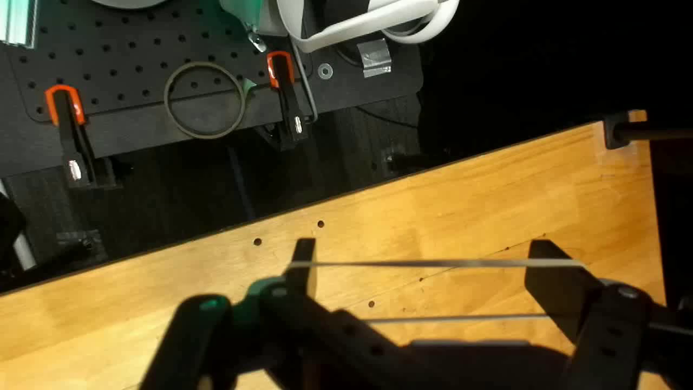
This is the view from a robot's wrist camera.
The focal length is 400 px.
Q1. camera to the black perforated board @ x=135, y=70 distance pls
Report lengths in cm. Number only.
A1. 42.3

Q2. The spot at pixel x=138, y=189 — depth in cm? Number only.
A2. 116.4

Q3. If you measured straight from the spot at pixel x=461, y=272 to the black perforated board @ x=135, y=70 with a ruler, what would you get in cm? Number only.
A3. 47.9

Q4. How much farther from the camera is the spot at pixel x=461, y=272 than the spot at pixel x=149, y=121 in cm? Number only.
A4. 13.1

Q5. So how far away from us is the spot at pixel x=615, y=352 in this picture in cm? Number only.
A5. 8.3

